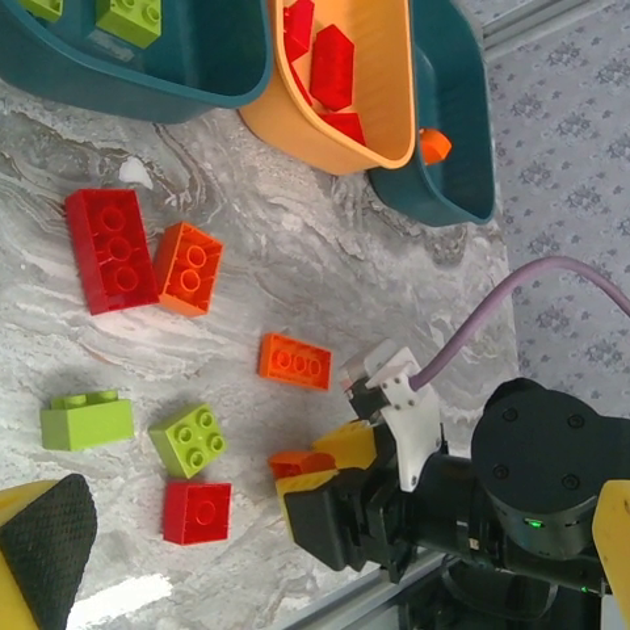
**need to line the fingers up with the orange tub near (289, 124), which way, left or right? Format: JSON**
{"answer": "left"}

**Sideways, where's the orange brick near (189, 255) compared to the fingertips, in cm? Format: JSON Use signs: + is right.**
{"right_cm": -9.0}

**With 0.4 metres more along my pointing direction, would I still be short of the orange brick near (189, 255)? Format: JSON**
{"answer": false}

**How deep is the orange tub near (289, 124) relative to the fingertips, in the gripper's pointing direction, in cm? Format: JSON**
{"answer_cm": 31.0}

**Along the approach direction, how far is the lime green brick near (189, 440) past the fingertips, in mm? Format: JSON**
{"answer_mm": 160}

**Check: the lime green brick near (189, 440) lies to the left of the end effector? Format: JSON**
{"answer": true}

